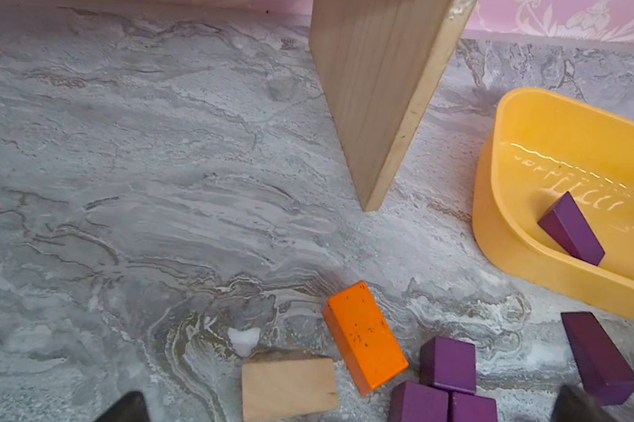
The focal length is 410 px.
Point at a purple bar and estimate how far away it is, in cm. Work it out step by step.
Location: (449, 357)
Edges: (421, 359), (475, 368)
Span in pixels = √((475 - 421)² + (368 - 359)²) = 55 px
True span ≈ 3.5 cm
Distance from the camera = focal length · true span / span in pixels = 410 · 3.5 / 55 = 26.1 cm
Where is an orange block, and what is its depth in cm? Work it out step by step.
Location: (371, 352)
Edges: (339, 350), (388, 326)
Span in pixels = √((388 - 339)² + (350 - 326)²) = 55 px
True span ≈ 3.5 cm
Distance from the camera = focal length · true span / span in pixels = 410 · 3.5 / 55 = 26.1 cm
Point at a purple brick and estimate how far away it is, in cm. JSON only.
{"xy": [608, 374], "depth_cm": 29.4}
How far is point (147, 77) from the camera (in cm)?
38.0
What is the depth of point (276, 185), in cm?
34.6
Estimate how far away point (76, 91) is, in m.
0.36
